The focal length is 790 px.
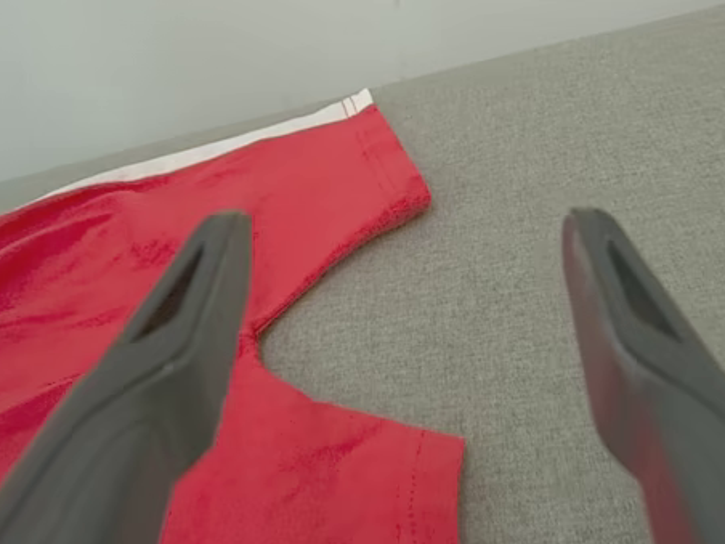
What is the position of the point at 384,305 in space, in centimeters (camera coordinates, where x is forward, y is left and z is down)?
(30.2, -0.9, 1.2)

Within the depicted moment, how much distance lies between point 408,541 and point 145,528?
158mm

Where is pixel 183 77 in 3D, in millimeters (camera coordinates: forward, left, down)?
(644, 147, -160)

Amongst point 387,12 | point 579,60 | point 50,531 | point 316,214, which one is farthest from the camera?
point 387,12

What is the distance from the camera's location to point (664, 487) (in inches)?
2.91

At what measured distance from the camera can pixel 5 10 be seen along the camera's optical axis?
62.2cm

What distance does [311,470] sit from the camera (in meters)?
0.25

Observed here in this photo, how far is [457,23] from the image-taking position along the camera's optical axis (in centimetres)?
58.8

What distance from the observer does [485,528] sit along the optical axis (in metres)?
0.23

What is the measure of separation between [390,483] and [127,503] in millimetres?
171

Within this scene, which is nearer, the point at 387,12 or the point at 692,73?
the point at 692,73

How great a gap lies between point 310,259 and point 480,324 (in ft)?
0.26

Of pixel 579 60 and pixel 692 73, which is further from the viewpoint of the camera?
pixel 579 60

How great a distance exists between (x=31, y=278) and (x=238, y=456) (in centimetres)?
17.6

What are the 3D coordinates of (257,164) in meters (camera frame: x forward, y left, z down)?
(0.401, 0.053, -0.055)

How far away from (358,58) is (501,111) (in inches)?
10.14

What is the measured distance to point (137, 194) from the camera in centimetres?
41.2

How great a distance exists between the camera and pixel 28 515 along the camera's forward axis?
70mm

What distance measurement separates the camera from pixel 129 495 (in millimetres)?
75

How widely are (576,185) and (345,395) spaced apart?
12.8 cm

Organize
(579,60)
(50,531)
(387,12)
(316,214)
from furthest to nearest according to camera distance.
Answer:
(387,12)
(579,60)
(316,214)
(50,531)

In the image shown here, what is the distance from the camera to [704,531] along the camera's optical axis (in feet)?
0.22
